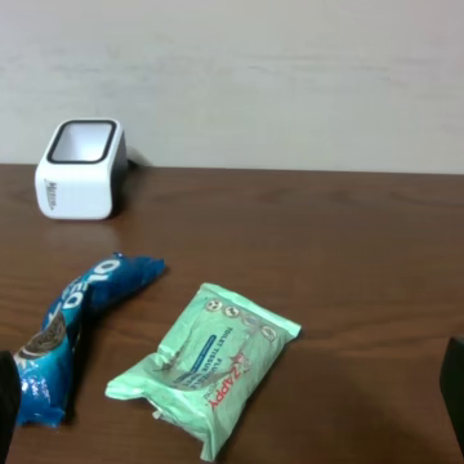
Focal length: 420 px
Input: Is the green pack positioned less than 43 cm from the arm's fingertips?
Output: yes
